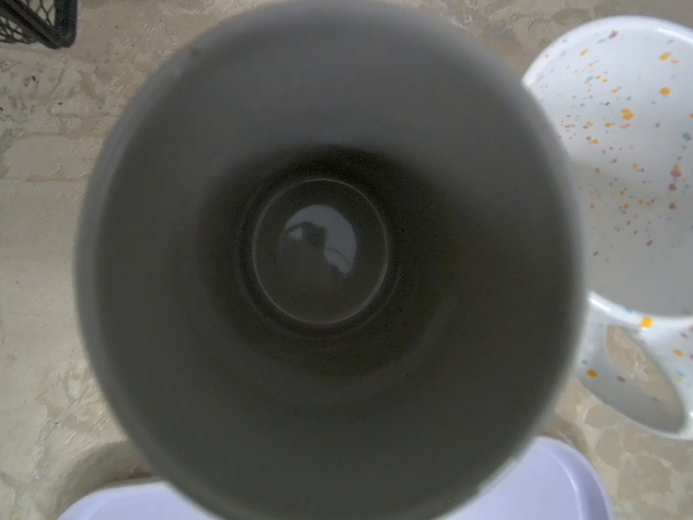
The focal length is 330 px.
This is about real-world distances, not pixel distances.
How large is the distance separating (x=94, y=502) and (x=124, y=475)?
14mm

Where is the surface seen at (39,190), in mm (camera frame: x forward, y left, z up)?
(180, 172, 37)

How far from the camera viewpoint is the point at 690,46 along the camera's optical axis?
106mm

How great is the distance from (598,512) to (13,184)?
13.63 inches

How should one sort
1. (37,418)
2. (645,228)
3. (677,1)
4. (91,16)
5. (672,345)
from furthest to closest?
(677,1)
(91,16)
(37,418)
(645,228)
(672,345)

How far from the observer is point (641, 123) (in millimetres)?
133

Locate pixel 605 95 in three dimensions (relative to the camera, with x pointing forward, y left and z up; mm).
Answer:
(131, -101, 60)

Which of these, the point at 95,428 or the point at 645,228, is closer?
the point at 645,228

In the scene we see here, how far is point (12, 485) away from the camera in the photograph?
0.548 ft

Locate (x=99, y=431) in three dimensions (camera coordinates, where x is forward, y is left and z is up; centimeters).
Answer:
(17.2, 12.6, -8.1)

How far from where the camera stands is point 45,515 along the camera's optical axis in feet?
0.547

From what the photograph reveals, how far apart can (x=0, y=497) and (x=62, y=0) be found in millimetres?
216

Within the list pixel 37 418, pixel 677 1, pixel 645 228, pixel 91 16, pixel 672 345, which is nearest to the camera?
pixel 672 345

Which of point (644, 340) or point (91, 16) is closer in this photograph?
point (644, 340)

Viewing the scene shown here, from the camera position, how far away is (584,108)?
14.1 centimetres

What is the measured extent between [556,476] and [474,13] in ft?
0.824

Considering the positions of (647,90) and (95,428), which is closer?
(647,90)

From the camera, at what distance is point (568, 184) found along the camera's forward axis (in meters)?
0.054

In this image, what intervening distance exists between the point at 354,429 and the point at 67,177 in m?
0.207

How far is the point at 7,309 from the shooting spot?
17.4 cm

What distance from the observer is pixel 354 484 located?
0.199 feet

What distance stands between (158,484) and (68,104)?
0.655ft

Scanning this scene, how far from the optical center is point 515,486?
0.180 m
